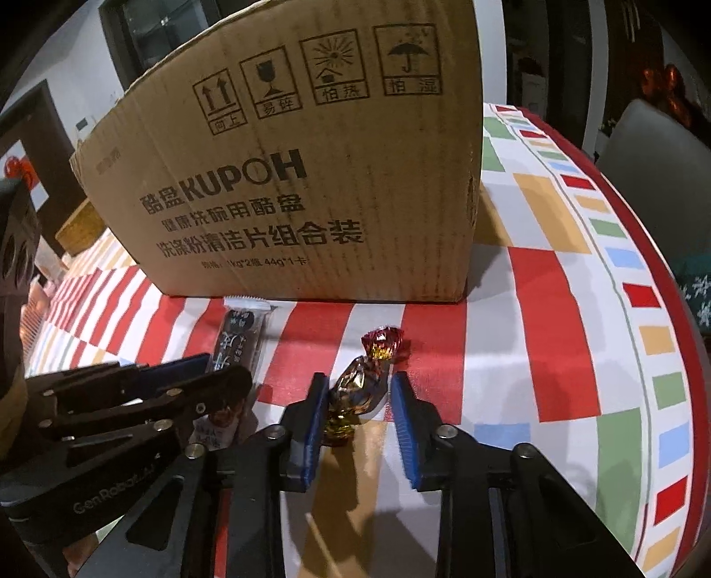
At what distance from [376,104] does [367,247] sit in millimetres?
63

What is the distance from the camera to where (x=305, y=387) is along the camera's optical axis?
0.13 metres

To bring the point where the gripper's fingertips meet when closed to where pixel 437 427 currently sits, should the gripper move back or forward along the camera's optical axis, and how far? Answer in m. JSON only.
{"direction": "back", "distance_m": 0.048}

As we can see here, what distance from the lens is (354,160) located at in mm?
82

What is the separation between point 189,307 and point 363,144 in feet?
0.59

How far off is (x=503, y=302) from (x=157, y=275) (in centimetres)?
24.0

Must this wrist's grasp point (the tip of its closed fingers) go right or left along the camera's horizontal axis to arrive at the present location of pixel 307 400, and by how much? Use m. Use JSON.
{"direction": "left", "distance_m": 0.020}

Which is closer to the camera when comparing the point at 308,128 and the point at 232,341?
the point at 308,128

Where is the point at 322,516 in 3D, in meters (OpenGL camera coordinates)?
(-0.016, -0.093, -0.094)

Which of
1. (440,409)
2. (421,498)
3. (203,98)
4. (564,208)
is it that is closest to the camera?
(203,98)

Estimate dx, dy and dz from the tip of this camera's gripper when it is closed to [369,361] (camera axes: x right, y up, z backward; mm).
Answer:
(3, 12, 8)

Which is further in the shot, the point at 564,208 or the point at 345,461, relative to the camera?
the point at 564,208

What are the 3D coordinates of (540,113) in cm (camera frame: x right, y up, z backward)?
(207.9, 221.6, -203.3)

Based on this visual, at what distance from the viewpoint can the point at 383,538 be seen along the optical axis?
8.5 centimetres

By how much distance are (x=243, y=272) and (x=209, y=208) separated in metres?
0.05

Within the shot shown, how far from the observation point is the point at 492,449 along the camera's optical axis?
7.1 centimetres

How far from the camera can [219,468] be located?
6.3cm

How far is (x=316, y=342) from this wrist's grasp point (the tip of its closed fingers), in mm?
36

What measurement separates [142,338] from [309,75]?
0.23 m

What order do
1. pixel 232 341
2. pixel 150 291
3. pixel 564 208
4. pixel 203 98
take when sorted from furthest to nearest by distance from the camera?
pixel 150 291, pixel 564 208, pixel 232 341, pixel 203 98

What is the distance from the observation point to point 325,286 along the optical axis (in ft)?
0.49

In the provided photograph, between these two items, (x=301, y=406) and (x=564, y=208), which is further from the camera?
(x=564, y=208)

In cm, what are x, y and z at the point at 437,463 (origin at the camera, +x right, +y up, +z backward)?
(2.3, -4.6, -6.8)

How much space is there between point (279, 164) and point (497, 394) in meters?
0.13

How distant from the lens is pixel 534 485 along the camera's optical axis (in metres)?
0.05

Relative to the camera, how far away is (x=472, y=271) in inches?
6.18

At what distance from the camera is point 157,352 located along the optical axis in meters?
0.17
